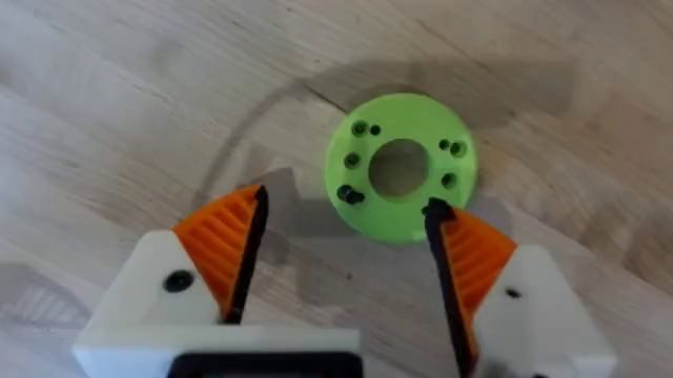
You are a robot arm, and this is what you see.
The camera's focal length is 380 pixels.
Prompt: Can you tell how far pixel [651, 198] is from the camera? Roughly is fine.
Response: About 24cm.

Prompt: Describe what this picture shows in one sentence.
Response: A gripper with two orange and white fingers is positioned over a round green part with a central hole, lying on a light wooden surface.

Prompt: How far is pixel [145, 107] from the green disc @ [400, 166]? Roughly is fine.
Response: About 16cm.

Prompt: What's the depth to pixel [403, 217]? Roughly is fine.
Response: About 23cm.

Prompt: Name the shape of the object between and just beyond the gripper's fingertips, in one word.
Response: Ring

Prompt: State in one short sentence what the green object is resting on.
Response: The green object is on a wooden surface.

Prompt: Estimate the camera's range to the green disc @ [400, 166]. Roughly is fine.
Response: About 24cm.

